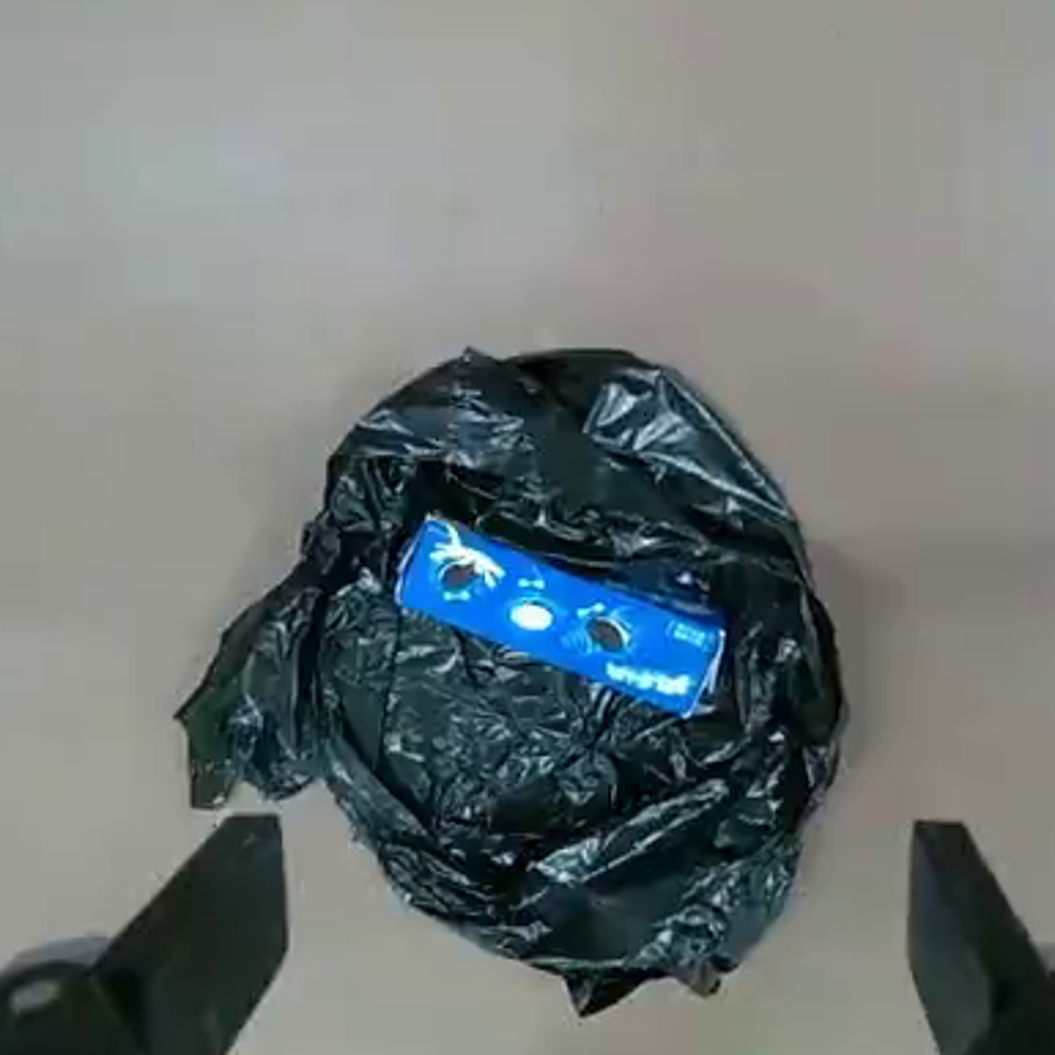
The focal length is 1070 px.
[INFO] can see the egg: No.
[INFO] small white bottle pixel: Small white bottle not found.
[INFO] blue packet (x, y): x=563, y=615
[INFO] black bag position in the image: x=574, y=850
